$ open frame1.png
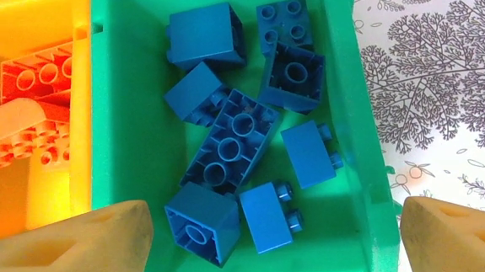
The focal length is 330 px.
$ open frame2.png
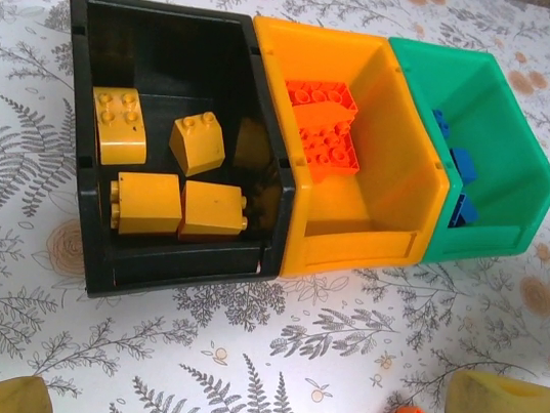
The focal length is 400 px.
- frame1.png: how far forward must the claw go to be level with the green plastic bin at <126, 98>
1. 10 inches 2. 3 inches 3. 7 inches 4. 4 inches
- 2. 3 inches
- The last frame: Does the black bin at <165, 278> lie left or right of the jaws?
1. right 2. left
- 2. left
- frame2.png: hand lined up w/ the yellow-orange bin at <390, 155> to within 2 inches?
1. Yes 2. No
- 2. No
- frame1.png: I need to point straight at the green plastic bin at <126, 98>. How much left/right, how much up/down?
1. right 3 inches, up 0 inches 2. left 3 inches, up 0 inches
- 2. left 3 inches, up 0 inches
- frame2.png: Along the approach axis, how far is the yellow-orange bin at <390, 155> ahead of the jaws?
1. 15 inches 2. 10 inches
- 2. 10 inches
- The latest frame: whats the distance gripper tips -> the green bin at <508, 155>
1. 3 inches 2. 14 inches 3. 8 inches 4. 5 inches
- 2. 14 inches
